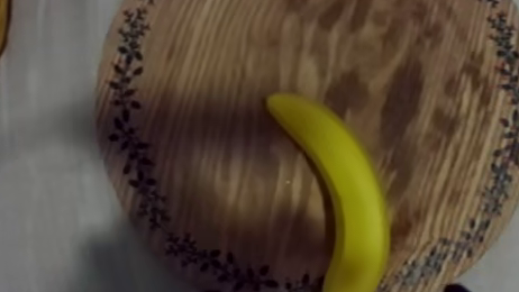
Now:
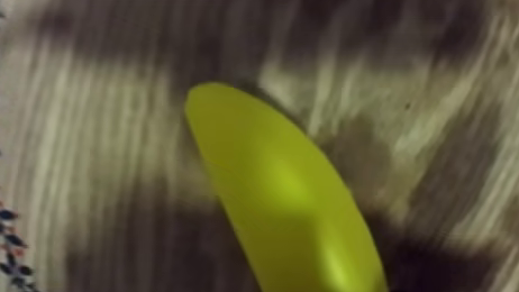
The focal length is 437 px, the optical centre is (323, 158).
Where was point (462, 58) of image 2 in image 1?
[397, 42]
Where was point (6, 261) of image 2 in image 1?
[136, 177]
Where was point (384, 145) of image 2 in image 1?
[364, 84]
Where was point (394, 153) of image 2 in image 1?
[370, 87]
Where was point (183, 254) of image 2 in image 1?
[262, 154]
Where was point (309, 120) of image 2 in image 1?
[326, 75]
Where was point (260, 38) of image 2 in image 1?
[300, 38]
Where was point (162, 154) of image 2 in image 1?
[251, 98]
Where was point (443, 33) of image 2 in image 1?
[385, 30]
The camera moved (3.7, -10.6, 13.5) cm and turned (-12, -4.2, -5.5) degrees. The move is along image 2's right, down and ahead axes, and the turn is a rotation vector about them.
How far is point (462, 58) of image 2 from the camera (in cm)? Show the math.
Same point in image 1: (397, 42)
Lens distortion: too large to triangulate
Depth by eye: about 14.5 cm
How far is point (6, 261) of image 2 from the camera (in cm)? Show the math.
Same point in image 1: (136, 177)
Lens distortion: too large to triangulate
Depth by eye: about 15.9 cm
